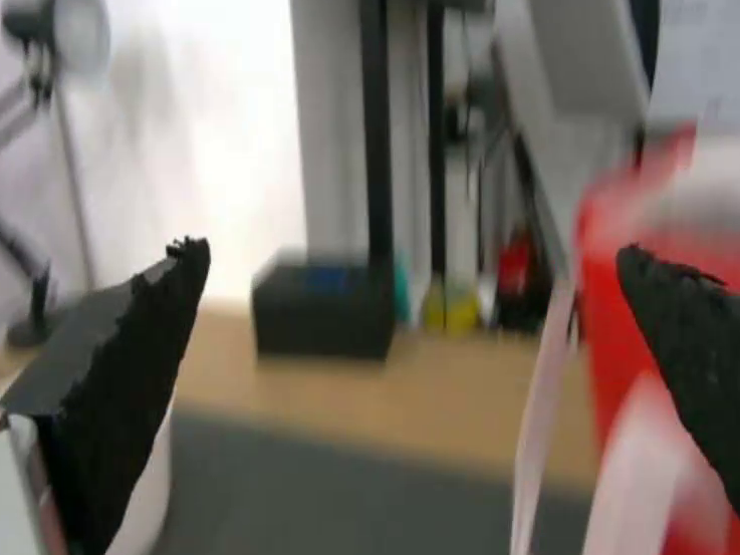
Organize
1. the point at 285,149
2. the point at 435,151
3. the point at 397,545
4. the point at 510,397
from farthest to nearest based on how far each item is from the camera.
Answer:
the point at 435,151 > the point at 285,149 > the point at 510,397 > the point at 397,545

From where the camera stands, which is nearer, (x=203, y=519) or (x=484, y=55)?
(x=203, y=519)

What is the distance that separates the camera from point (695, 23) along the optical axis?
2240 mm

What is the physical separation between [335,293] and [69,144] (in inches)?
27.31

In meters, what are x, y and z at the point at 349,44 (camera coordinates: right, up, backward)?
(-0.042, 0.344, -0.950)

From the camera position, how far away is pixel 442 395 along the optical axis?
2.159 ft

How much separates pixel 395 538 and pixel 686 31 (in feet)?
8.36

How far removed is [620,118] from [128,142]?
147.0cm

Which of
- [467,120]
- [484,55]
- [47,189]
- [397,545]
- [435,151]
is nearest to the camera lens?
[397,545]

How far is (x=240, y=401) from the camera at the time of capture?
0.68 metres

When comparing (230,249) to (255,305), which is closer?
(255,305)

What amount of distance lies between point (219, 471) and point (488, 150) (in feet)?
6.75

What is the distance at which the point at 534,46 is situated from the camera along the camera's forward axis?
2728 mm

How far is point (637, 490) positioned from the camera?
0.474 feet

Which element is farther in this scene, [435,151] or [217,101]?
[435,151]

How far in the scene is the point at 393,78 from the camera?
1.25 metres

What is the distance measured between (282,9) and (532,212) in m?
2.33

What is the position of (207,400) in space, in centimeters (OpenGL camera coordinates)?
(-22.6, -12.7, -68.0)

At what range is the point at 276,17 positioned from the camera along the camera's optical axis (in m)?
0.79

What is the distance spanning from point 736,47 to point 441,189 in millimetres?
1729

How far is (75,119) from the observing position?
3.267 feet

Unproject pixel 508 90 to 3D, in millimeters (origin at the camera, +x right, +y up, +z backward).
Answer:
(807, 824, -2845)

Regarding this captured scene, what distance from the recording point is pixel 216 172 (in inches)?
35.40
